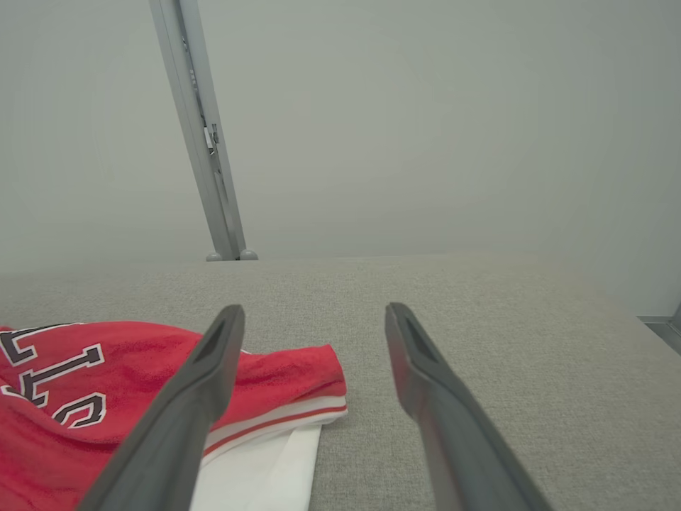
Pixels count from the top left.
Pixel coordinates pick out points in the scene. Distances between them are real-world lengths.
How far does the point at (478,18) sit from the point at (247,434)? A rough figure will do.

About 65 cm.

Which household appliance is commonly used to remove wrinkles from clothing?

A clothes iron

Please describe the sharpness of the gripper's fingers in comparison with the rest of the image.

The gripper's fingers in the foreground appear blurred, whereas the surface behind them is in sharper focus.

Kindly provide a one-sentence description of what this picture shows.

Two grey gripper fingers extend over a grey textured surface on which a red fabric item with black and white lettering lies to the left, with a pale wall and a metal post in the background.

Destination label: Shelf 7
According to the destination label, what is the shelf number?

The shelf number is 7.

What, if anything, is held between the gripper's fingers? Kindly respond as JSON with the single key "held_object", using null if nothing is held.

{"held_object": null}

